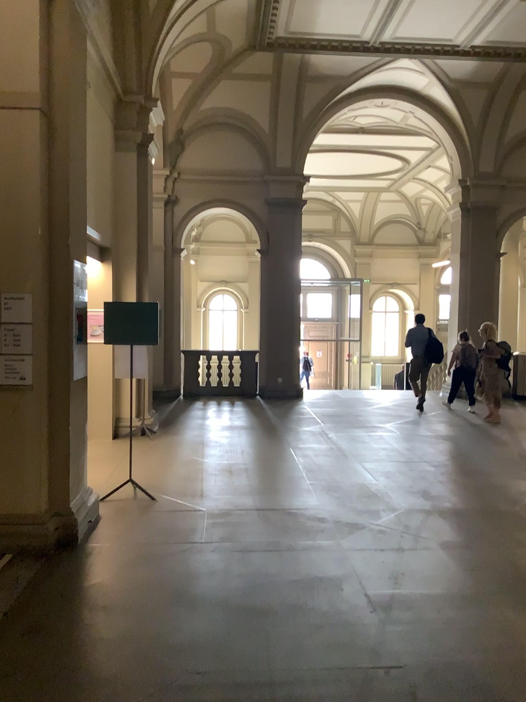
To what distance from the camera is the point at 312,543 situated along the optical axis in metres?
4.29

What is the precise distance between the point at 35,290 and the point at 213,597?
7.87ft

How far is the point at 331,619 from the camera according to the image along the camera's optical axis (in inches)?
127

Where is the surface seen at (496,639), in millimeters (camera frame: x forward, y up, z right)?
(3043, -1544, 1223)

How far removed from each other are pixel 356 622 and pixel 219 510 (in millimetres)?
1945

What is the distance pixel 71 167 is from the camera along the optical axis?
4.30m

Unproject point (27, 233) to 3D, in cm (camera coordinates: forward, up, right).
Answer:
(409, 77, -165)

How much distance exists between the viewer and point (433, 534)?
14.6 ft

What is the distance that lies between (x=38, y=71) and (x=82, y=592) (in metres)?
3.49

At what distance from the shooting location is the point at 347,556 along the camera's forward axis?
4.06 m

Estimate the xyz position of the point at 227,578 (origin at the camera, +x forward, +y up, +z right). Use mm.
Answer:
(3691, -1490, -219)

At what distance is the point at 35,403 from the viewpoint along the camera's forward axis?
4.18m

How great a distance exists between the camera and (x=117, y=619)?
317 cm

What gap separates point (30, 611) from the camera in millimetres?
3225

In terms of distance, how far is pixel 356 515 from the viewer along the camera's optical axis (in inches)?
190

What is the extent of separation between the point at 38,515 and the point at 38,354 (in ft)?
3.88
